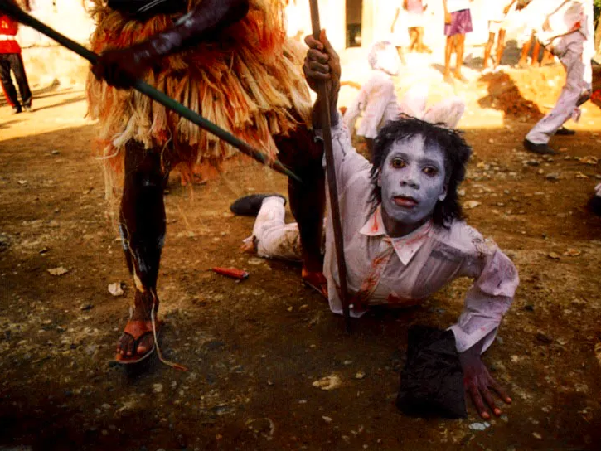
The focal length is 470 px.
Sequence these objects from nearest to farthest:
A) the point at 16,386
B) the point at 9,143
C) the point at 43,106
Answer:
1. the point at 16,386
2. the point at 9,143
3. the point at 43,106

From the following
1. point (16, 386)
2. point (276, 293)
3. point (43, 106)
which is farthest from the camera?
point (43, 106)

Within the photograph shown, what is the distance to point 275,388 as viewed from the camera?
197 centimetres

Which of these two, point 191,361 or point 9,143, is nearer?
point 191,361

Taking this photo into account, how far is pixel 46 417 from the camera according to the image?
1.83 meters

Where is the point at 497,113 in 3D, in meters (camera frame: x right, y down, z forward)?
(3.08, -1.76, 7.30)

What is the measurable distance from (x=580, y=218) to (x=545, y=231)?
1.49 ft

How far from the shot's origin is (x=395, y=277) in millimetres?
2102

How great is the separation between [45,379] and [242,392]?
2.84ft

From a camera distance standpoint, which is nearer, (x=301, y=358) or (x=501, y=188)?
(x=301, y=358)

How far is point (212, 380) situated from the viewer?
6.64 feet

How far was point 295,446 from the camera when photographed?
5.57ft

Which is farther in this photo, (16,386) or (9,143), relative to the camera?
(9,143)

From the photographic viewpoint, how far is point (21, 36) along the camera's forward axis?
10.9 metres

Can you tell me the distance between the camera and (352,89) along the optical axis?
27.6 ft

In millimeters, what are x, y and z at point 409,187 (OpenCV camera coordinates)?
(438, -151, 1870)

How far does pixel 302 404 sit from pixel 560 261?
1.99m

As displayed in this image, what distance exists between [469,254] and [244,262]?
60.3 inches

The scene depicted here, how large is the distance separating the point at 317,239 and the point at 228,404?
1054 mm

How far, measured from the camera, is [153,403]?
1.90 m

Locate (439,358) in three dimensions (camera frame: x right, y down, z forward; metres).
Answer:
(0.57, 0.54, 1.91)

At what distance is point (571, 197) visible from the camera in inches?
163

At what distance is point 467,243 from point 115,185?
1.64 meters
